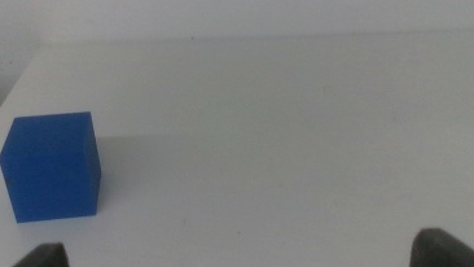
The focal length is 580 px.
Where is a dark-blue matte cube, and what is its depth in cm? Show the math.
Pixel: (51, 166)
Opposite edges: (45, 116), (54, 218)
Span in pixels = √((54 − 45)² + (218 − 116)²) = 102 px
True span ≈ 6.9 cm
Distance from the camera = focal length × true span ÷ span in pixels = 580 × 6.9 ÷ 102 = 39.2 cm
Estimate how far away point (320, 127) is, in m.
0.471
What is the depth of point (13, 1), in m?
0.614
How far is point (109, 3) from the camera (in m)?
0.613
